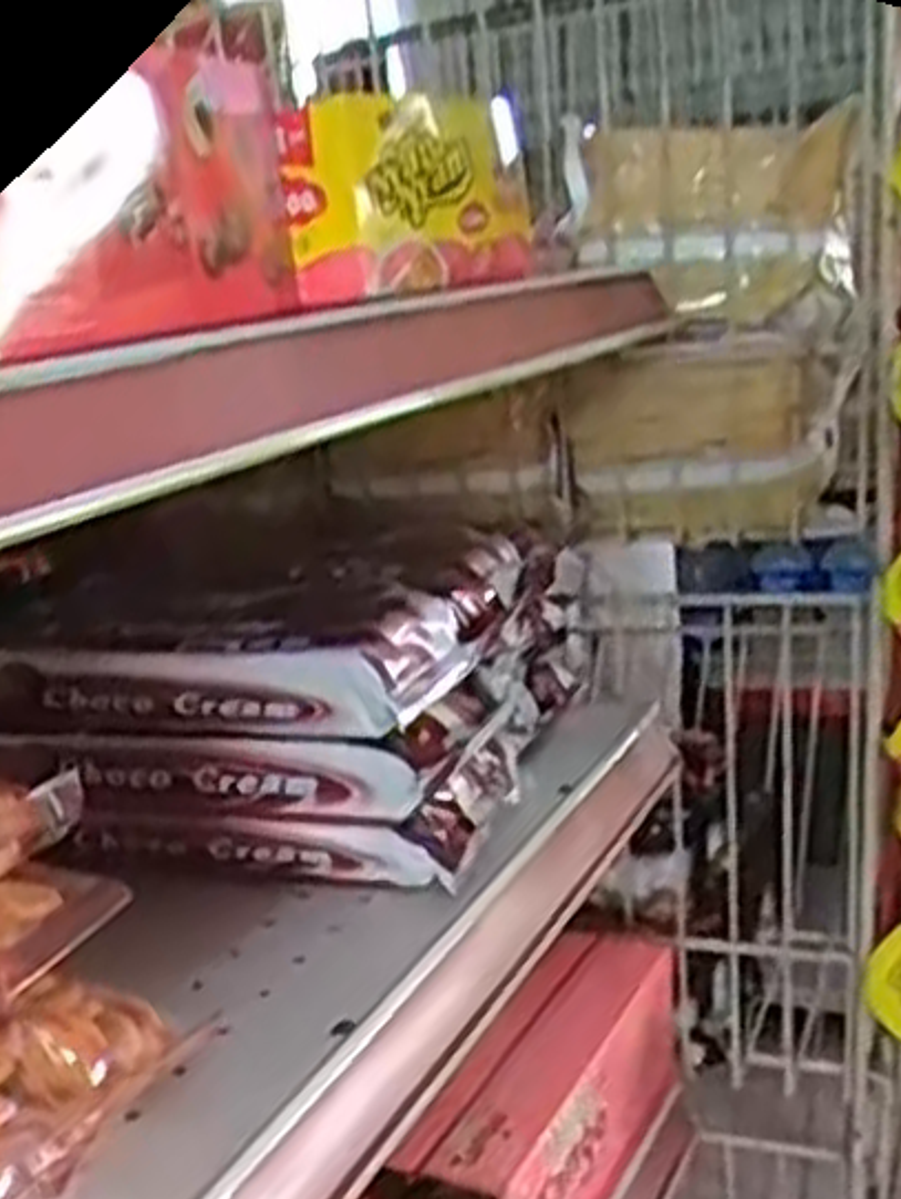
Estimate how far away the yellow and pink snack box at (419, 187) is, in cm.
59.2
